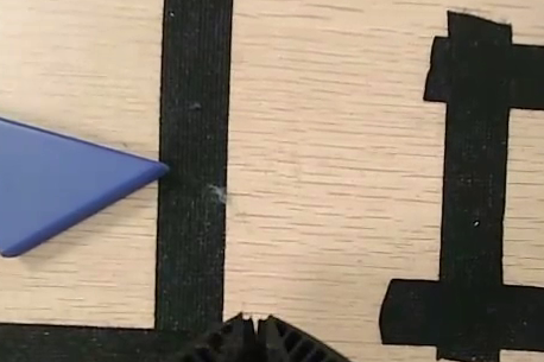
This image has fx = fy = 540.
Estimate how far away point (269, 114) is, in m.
0.150
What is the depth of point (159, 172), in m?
0.141
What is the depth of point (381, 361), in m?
0.152
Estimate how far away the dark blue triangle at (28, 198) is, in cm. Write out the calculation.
Real size: about 3.3 cm
Edge pixels: (12, 256), (48, 130)
Apparent size = sqrt((48 - 12)^2 + (256 - 130)^2) = 131 px
Depth = focal length * real size / apparent size = 540 * 3.3 / 131 = 13.6 cm
